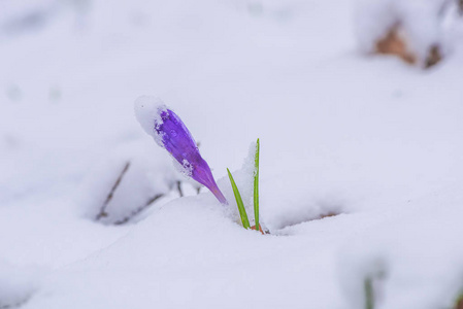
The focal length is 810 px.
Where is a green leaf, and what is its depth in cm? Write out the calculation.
Location: (256, 186)
Edge pixels: (256, 230), (258, 138)
Size in pixels = √((258 - 256)² + (230 - 138)²) = 92 px
Actual size ≈ 3.4 cm
Depth = focal length · actual size / size in pixels = 810 · 3.4 / 92 = 29.9 cm
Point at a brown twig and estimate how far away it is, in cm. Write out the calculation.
Location: (111, 193)
Edge pixels: (97, 219), (129, 162)
Size in pixels = √((129 - 97)² + (219 - 162)²) = 65 px
Actual size ≈ 3.2 cm
Depth = focal length · actual size / size in pixels = 810 · 3.2 / 65 = 39.9 cm
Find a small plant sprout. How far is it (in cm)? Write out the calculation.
Location: (175, 141)
Edge pixels: (139, 98), (227, 203)
Size in pixels = √((227 - 139)² + (203 - 98)²) = 137 px
Actual size ≈ 5.2 cm
Depth = focal length · actual size / size in pixels = 810 · 5.2 / 137 = 30.7 cm
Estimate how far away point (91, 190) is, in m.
0.409
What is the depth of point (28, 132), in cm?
54.0
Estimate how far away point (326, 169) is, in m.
0.377
